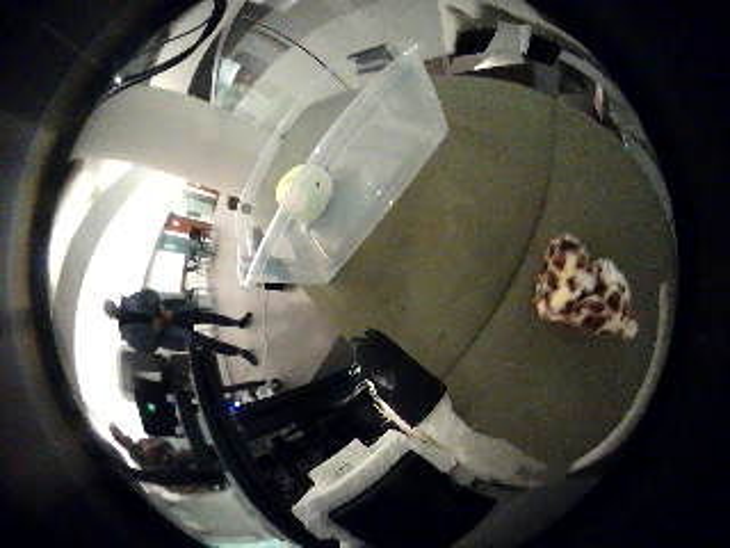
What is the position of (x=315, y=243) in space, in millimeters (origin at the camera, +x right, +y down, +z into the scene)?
(-74, -42, 270)

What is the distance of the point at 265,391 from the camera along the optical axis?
1.03m

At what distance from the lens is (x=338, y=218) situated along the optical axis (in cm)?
25.8

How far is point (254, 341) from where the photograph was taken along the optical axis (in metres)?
1.77

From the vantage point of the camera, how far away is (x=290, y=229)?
8.53 inches

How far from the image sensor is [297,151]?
386 mm

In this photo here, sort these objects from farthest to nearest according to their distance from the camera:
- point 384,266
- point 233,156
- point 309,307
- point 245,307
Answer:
point 245,307, point 309,307, point 233,156, point 384,266

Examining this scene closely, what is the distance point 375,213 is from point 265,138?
1.18 meters

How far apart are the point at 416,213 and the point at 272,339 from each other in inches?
69.69

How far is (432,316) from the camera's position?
256 mm

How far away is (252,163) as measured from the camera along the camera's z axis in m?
0.90

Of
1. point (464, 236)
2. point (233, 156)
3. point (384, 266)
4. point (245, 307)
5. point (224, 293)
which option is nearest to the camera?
point (464, 236)

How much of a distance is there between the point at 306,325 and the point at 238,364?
2.04m

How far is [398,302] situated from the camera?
0.961ft

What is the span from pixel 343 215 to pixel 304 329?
1217mm

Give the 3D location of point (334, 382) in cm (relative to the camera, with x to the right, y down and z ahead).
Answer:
(-5.5, 22.0, 29.6)

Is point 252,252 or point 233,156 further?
point 233,156

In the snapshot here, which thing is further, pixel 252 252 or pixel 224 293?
pixel 224 293

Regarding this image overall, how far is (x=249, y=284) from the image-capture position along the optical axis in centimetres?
23.9

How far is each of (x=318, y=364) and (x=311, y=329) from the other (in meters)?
0.26

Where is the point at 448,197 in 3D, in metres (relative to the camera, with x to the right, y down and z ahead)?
(0.144, -0.121, 0.257)

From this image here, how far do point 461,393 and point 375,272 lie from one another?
0.26 meters

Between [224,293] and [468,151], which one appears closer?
[468,151]
